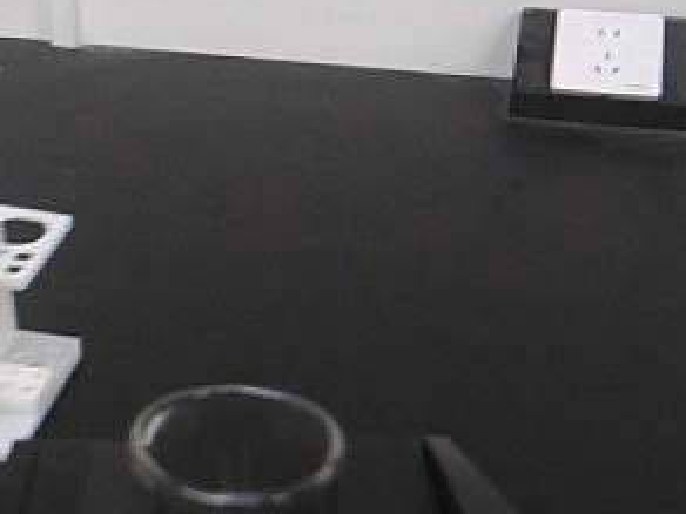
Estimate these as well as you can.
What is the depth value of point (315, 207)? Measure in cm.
Approx. 84.8 cm.
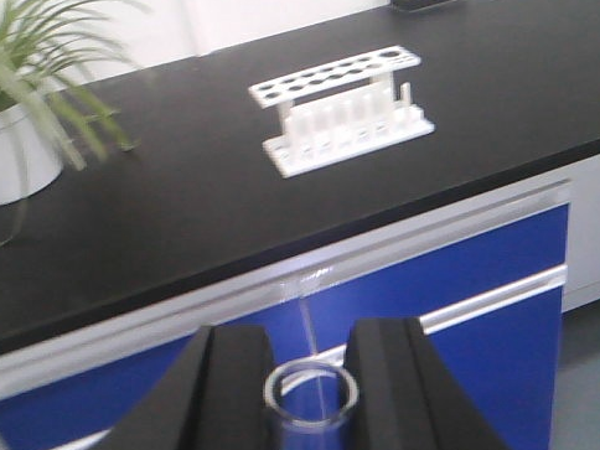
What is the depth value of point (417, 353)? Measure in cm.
Approx. 10.3 cm.
